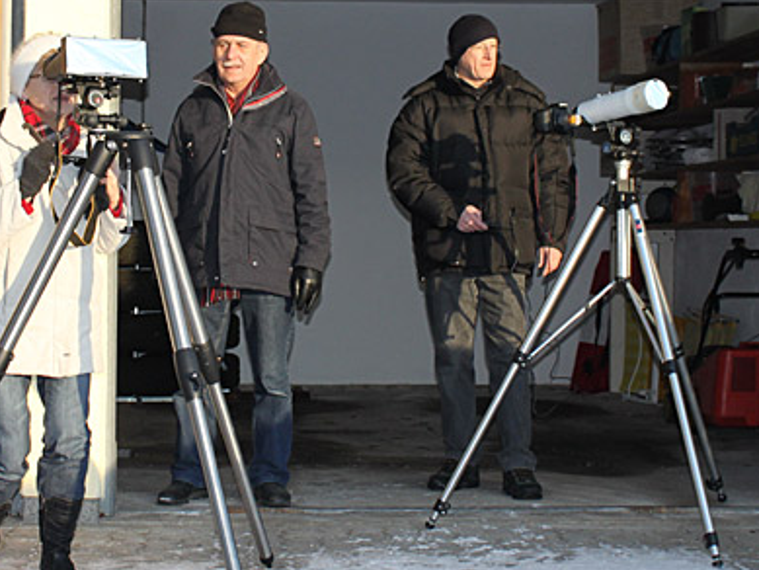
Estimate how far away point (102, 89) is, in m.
3.117
